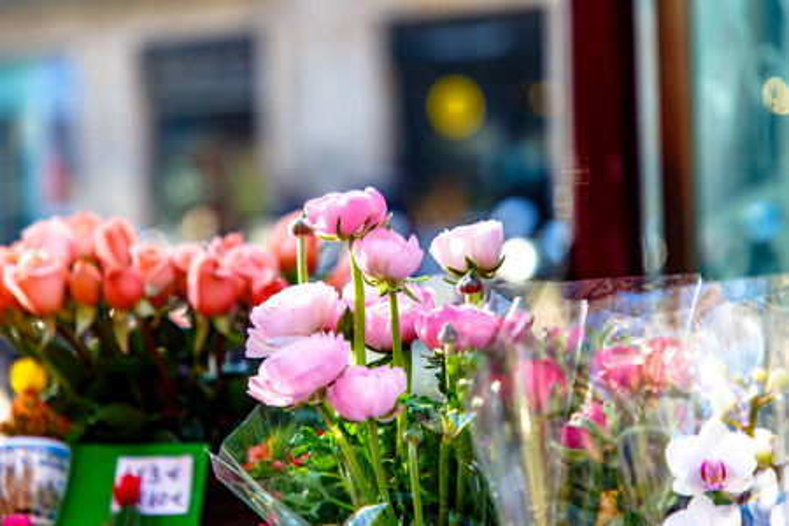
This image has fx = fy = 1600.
(1) Length of the straight line joining the price tag near (160, 483) and the white orchid flower near (712, 460)?
Solution: 0.68 m
(2) How far is the pink ranunculus flower near (300, 370) from where the picture was taken?
Solution: 1.20 m
(3) Given the price tag and the white orchid flower near (712, 460), return the one farther from the camera.
Solution: The price tag
(4) Who is nearer to the camera, the spot at (27, 272) or the spot at (663, 407)?
Solution: The spot at (663, 407)
(5) Give me the depth of the spot at (291, 439).
Solution: 1.33 m
(6) what depth is the spot at (113, 411) at
Solution: 1.69 m
(7) How far off is the pink ranunculus flower near (300, 370) from the spot at (113, 411)?
Solution: 0.55 m
